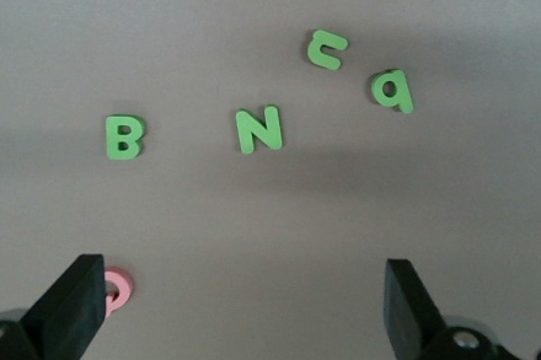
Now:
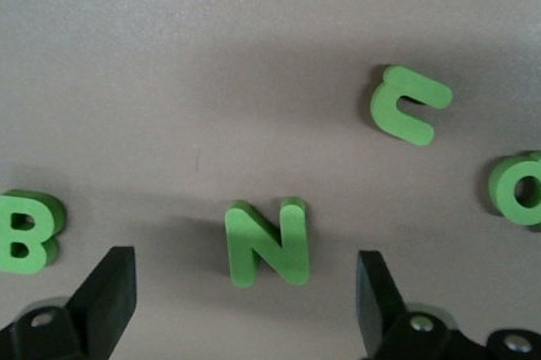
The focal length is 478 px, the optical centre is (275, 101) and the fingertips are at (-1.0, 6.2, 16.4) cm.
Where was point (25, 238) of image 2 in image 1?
[126, 139]
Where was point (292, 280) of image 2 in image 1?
[273, 147]
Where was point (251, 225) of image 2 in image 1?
[250, 119]
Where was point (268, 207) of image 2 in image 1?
[257, 110]
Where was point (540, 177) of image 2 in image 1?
[394, 81]
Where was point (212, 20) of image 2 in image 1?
[220, 12]
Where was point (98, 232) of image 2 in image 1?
[165, 133]
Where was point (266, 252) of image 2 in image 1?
[259, 133]
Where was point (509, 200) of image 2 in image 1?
[380, 94]
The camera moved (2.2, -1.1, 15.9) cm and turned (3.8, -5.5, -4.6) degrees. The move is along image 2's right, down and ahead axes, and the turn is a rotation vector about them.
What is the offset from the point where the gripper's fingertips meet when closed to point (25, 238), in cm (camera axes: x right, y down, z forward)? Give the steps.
Same point in image 1: (126, 139)
Lens distortion: small
Corrected for the turn = (126, 139) rotated by (-3.8, 5.5, 4.6) degrees = (170, 160)
Disparity in x = 170 - 25 = 145 px
Pixels from centre = 170 - 275 = -105 px
Depth = (focal length * move right - pixels from centre * move ahead) / disparity = (478 * 2.2 - (-105) * 15.9) / 145 = (1051.6 - (-1669.5)) / 145 = 2721.1 / 145 = 18.8 cm
Right of the camera = (x - centre x) * depth / focal length = (25 - 275) * 18.8 / 478 = -9.8 cm
Down from the camera = (y - centre y) * depth / focal length = (238 - 101) * 18.8 / 478 = 5.4 cm
Offset = (right, down, depth) - fingertips = (-9.8, 5.4, 18.8) - (-1.0, 6.2, 16.4) = (-8.8, -0.8, 2.4) cm
Would the fingertips close on that exact spot? no
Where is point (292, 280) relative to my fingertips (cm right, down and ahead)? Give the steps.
Same point in image 1: (273, 147)
Lens distortion: small
Corrected for the turn = (273, 147) rotated by (-3.8, 5.5, 4.6) degrees = (314, 181)
Disparity in y = 181 - 280 = -99 px
Pixels from centre = 181 - 101 = 80 px
Depth = (focal length * move down - pixels from centre * move ahead) / disparity = (478 * (-1.1) - 80 * 15.9) / (-99) = (-525.8 - 1272) / (-99) = -1797.8 / (-99) = 18.2 cm
Right of the camera = (x - centre x) * depth / focal length = (292 - 275) * 18.2 / 478 = 0.6 cm
Down from the camera = (y - centre y) * depth / focal length = (280 - 101) * 18.2 / 478 = 6.8 cm
Offset = (right, down, depth) - fingertips = (0.6, 6.8, 18.2) - (-1.0, 6.2, 16.4) = (1.6, 0.6, 1.8) cm
Would the fingertips close on that exact spot? no
